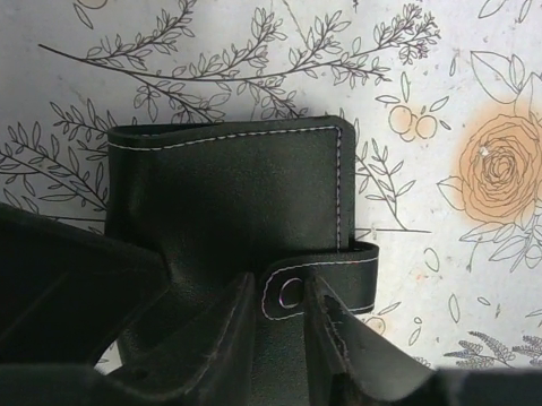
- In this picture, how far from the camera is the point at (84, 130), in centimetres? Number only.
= 14.2
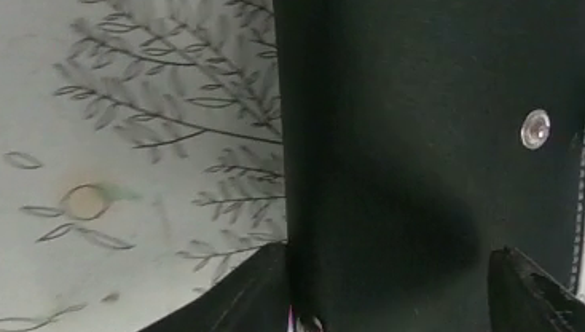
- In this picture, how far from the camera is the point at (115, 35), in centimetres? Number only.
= 14.0
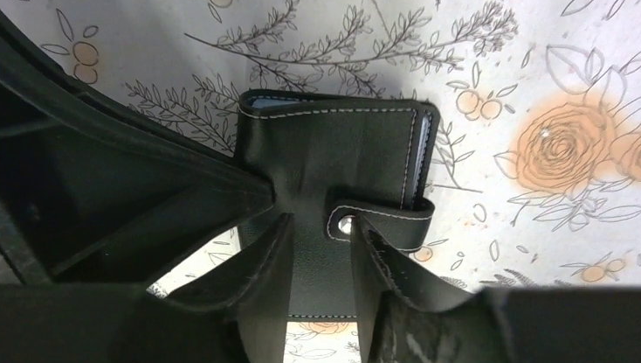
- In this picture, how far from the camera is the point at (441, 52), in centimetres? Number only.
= 14.1
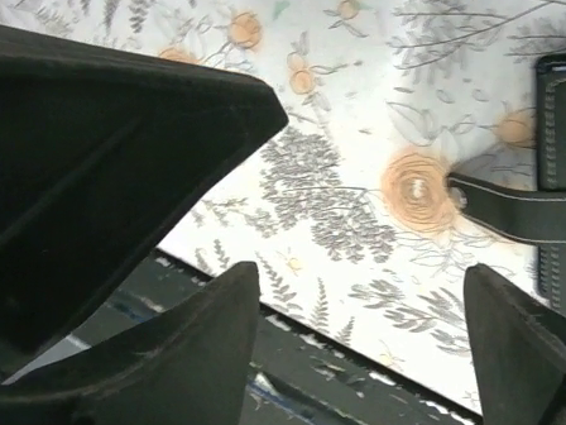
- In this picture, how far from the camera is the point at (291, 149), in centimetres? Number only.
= 28.3
